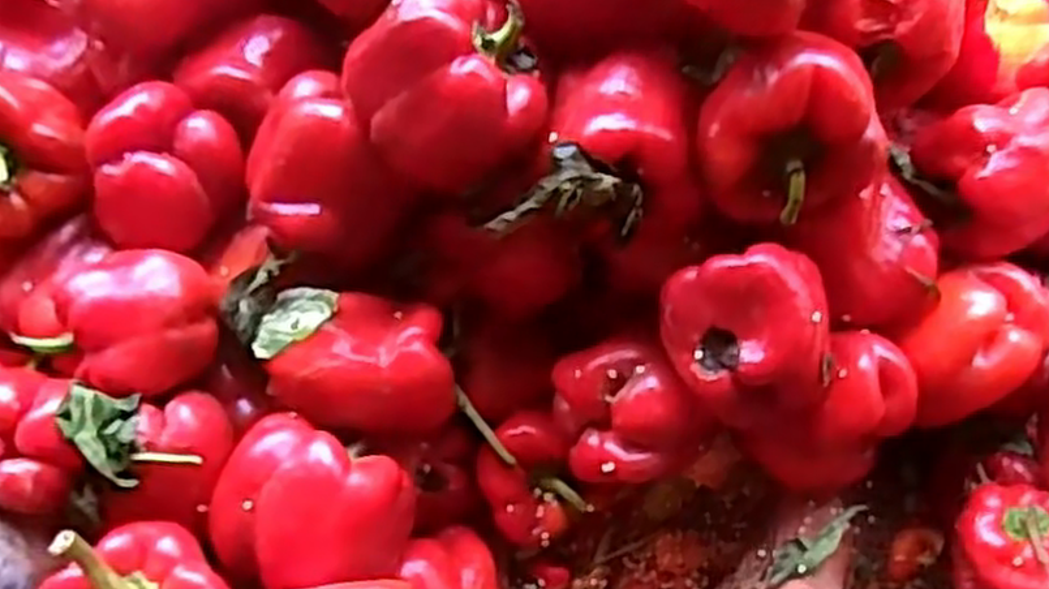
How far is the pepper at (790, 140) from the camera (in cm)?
49.3
